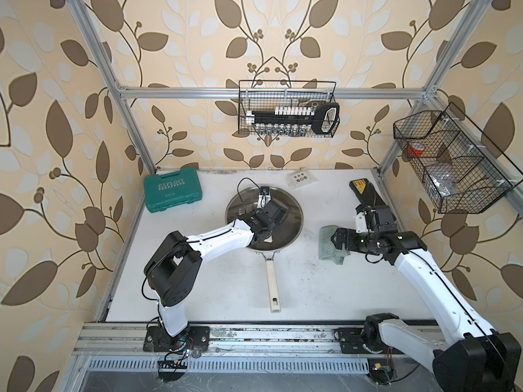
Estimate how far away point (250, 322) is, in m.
0.802
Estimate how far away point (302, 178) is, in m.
1.155
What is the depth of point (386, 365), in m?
0.716
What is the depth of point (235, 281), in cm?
88.0
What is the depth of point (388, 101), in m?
0.979
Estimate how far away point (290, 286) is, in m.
0.868
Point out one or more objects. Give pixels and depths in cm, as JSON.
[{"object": "green microfibre cloth", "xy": [328, 250], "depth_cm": 92.8}, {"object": "green plastic tool case", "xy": [166, 189], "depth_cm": 108.5}, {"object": "black socket set holder", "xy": [323, 118], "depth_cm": 85.0}, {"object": "clear plastic bag", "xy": [445, 183], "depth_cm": 73.9}, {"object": "brown frying pan cream handle", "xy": [276, 307], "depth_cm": 70.2}]
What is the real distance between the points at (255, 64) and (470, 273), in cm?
100.2
